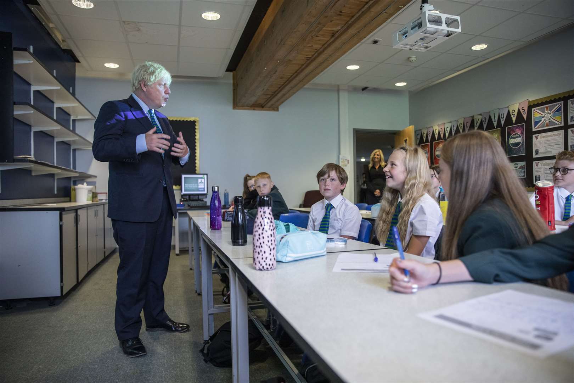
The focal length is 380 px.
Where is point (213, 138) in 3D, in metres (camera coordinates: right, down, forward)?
(-1.25, -0.89, 6.32)

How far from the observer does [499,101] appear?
17.7ft

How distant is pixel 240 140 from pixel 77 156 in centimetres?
255

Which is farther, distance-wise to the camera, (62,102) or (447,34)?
(62,102)

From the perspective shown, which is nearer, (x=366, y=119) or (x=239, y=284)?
(x=239, y=284)

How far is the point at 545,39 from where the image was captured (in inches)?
186

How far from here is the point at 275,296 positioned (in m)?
0.82

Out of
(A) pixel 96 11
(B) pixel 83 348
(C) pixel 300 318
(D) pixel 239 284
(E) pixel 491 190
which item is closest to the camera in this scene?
(C) pixel 300 318

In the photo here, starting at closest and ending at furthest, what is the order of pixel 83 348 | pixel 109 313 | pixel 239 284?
pixel 239 284 < pixel 83 348 < pixel 109 313

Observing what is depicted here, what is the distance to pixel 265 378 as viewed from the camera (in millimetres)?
1772

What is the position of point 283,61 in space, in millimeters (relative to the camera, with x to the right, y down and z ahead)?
(-33, -1442, 4164)

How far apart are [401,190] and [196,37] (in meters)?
3.40

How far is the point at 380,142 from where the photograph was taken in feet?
34.6

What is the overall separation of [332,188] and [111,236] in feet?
13.5

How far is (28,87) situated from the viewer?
147 inches

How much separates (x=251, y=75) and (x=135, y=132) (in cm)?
325

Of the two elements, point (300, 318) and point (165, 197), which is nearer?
point (300, 318)

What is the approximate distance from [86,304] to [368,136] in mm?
8395

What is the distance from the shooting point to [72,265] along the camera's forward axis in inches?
129

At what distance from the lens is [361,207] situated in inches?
192

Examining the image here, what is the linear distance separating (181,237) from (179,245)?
0.94 ft

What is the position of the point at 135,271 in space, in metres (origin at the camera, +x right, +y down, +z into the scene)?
(-0.82, 0.44, 2.04)

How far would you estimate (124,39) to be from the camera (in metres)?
4.37
